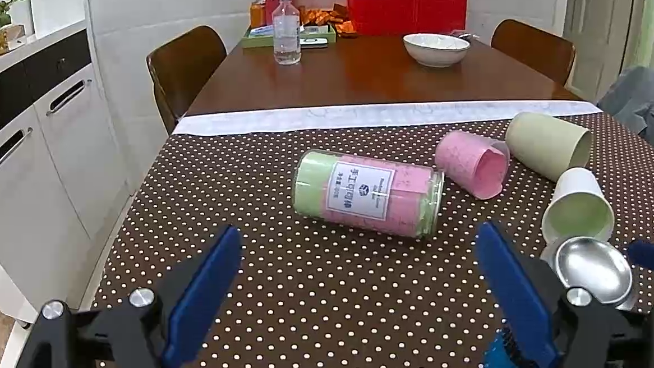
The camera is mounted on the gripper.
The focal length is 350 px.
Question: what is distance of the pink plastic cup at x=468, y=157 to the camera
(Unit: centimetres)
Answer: 35.6

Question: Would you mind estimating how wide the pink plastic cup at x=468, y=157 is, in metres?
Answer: 0.060

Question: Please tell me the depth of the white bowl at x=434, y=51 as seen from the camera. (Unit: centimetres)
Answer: 77.7

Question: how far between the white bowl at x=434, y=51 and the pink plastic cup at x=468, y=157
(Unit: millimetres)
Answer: 478

